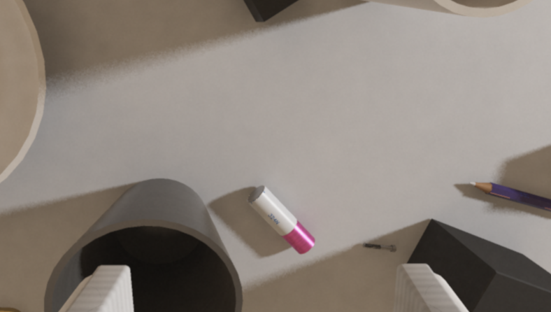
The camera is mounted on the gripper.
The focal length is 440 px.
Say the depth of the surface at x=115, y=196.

Approximately 259 millimeters.

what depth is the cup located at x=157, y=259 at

Approximately 271 millimeters.

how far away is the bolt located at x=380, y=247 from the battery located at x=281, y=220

Approximately 78 millimeters.

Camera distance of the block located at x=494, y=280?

Approximately 239 millimeters.

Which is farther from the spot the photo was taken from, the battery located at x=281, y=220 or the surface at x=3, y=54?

The battery located at x=281, y=220.

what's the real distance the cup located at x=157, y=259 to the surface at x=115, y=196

Approximately 47 millimeters.

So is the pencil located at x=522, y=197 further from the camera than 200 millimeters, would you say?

Yep.

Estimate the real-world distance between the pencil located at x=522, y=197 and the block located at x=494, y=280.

Approximately 89 millimeters.

